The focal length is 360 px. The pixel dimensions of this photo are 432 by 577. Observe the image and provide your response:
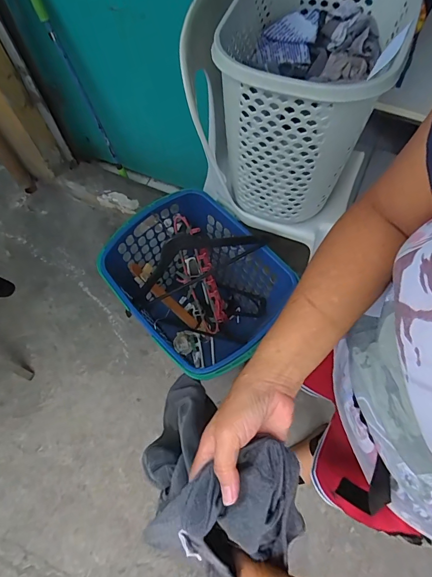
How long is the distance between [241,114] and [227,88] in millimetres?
50

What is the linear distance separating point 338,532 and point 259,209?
91.5 cm

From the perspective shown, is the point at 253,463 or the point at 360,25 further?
the point at 360,25

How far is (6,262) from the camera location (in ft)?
4.160

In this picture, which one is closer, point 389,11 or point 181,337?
point 389,11

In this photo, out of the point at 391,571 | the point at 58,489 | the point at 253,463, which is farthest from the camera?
the point at 58,489

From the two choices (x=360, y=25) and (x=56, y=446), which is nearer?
(x=360, y=25)

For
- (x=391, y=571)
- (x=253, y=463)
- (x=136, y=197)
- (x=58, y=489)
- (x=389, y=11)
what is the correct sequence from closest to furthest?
1. (x=253, y=463)
2. (x=389, y=11)
3. (x=391, y=571)
4. (x=58, y=489)
5. (x=136, y=197)

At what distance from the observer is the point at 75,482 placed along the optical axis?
3.531 ft

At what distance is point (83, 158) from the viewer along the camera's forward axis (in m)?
1.363

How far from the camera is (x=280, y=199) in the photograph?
0.826 metres

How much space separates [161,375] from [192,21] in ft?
3.141

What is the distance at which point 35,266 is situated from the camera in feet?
4.220

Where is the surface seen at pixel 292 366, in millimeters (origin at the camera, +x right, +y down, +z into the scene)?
(68, 70, 335)

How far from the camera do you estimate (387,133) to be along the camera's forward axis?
60.42 inches

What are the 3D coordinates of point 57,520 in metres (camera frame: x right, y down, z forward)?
(-0.457, 0.661, 1.039)

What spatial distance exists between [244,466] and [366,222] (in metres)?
0.243

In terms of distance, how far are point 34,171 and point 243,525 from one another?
1361 millimetres

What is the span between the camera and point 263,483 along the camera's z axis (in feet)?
0.979

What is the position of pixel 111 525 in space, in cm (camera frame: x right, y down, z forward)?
(-30.2, 67.5, 104.9)

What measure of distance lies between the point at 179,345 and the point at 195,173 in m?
0.782

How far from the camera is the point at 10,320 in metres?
1.212

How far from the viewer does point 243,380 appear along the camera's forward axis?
328 mm
